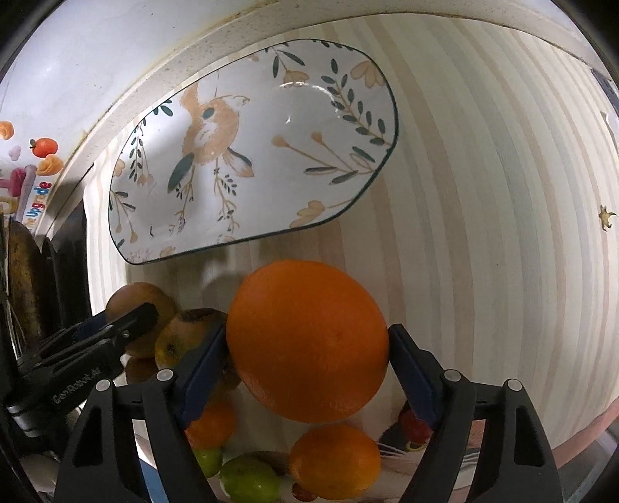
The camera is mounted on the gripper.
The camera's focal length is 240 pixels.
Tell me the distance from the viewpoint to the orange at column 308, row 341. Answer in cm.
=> Close to 8.6 centimetres.
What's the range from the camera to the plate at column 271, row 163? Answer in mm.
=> About 153 millimetres from the camera.
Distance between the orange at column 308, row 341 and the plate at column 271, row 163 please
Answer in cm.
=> The distance is about 12.1 centimetres.
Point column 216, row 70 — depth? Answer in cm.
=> About 14.5 centimetres.
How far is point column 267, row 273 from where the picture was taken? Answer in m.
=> Point column 267, row 273 sits about 0.100 metres away.
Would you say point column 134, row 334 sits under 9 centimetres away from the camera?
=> No
